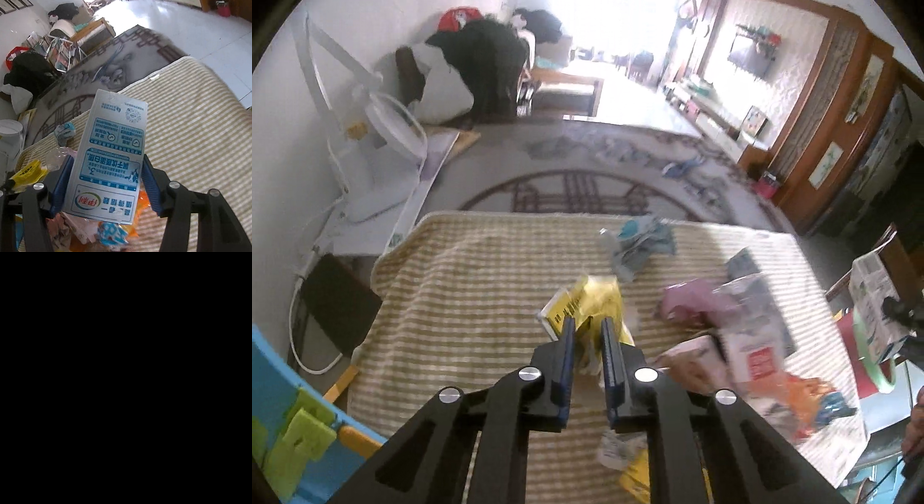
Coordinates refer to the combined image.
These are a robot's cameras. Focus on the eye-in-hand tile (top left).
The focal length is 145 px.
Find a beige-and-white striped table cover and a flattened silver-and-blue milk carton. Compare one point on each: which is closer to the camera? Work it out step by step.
Beige-and-white striped table cover: at (197, 138), depth ≈ 21.9 cm
Flattened silver-and-blue milk carton: at (109, 161), depth ≈ 10.3 cm
Depths: 10.3 < 21.9
Answer: flattened silver-and-blue milk carton
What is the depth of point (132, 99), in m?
0.133
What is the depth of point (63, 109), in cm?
51.5
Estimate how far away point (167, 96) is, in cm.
29.4
